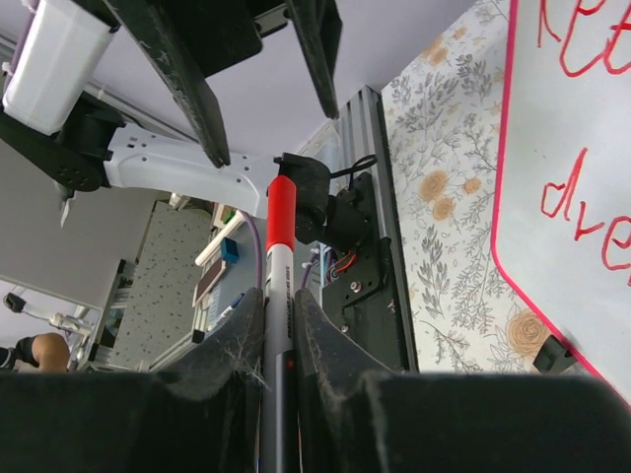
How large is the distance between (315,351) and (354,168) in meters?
0.572

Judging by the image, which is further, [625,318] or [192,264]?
[192,264]

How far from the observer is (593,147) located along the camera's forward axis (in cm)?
23.5

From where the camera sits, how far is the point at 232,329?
9.9 cm

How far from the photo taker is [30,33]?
33.5 cm

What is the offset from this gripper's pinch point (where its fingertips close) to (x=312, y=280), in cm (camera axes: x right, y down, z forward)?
(0.6, 4.6, 49.3)

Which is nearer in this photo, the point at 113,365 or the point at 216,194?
the point at 216,194

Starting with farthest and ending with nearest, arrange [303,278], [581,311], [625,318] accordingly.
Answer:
[303,278] → [581,311] → [625,318]

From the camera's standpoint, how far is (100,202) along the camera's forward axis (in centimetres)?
242.7

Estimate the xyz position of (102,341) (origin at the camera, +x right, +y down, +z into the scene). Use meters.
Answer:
(-1.084, 0.533, 2.071)

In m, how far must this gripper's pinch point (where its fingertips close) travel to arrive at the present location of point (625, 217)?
0.189

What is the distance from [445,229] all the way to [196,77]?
342mm

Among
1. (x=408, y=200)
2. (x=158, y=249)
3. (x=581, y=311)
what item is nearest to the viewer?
(x=581, y=311)

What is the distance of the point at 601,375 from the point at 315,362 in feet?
0.901

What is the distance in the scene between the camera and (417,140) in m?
0.577

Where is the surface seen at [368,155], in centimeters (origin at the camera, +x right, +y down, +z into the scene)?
(7.9, -12.3, 65.8)

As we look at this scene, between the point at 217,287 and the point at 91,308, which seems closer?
the point at 217,287

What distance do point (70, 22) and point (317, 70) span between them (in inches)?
10.01

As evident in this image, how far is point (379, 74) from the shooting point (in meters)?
0.734

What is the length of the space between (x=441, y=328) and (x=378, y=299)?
99 mm

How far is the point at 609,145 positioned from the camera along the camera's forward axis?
0.225 meters

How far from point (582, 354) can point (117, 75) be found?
2.655 feet

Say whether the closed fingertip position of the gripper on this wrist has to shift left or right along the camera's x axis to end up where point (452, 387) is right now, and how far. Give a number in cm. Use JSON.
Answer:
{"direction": "right", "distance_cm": 2.3}

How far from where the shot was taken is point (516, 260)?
341mm

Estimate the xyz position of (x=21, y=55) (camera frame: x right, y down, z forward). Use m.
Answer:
(-0.260, -0.160, 0.355)

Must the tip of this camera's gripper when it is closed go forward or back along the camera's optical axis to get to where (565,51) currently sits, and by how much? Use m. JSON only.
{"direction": "forward", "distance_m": 0.086}

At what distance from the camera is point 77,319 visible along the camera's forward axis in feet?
7.169
